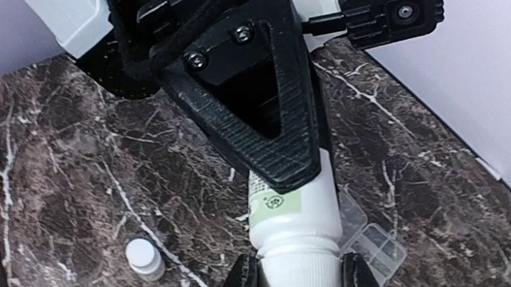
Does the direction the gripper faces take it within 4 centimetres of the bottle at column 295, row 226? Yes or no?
Yes
